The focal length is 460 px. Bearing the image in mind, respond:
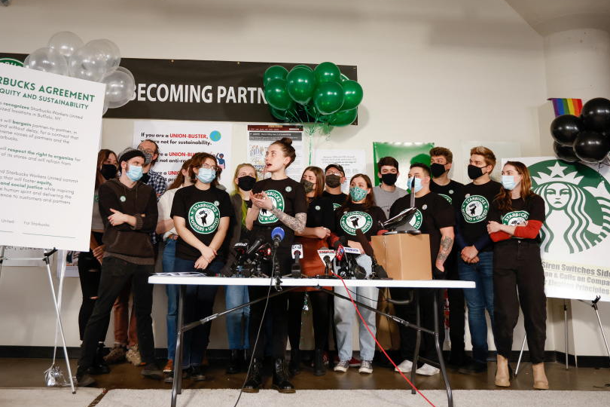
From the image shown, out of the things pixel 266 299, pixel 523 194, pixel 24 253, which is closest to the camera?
pixel 266 299

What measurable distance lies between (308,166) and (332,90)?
0.68 m

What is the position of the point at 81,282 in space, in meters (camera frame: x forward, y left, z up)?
(3.33, 1.64, -0.58)

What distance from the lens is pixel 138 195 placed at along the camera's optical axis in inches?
117

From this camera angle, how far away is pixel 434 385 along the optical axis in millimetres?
2950

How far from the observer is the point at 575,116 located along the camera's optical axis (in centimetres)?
374

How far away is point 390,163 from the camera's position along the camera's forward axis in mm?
3820

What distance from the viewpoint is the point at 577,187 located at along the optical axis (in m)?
3.87

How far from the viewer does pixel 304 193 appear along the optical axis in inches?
115

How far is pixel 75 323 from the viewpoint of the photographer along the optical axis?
3.87 meters

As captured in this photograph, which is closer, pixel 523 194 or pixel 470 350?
pixel 523 194

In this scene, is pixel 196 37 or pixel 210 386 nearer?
pixel 210 386

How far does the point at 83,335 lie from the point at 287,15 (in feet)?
11.1

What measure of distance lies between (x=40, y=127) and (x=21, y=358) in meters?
2.15

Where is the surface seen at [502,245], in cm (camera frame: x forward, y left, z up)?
(323, -135, -28)

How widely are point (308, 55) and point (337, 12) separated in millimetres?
560

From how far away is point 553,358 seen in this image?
421 cm

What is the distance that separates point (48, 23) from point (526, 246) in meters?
4.45

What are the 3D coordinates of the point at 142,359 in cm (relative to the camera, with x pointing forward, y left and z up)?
(294, 105, -100)

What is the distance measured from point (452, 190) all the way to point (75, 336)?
11.1 ft

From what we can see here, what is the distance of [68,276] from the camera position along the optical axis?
3.94 metres

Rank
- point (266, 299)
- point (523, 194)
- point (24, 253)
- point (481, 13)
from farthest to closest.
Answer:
point (481, 13), point (24, 253), point (523, 194), point (266, 299)

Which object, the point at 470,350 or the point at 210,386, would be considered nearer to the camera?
the point at 210,386
